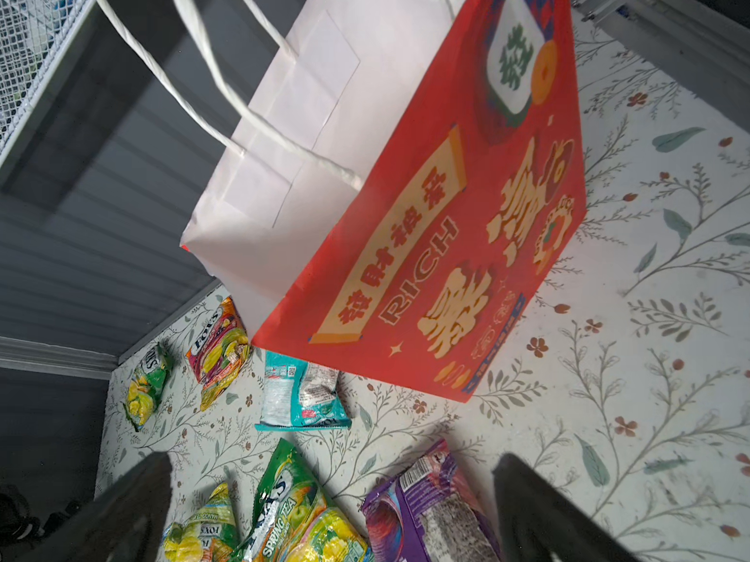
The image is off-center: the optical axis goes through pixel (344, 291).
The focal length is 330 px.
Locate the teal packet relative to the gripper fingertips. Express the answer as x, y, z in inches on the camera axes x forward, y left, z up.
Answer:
12.0, 1.6, -3.4
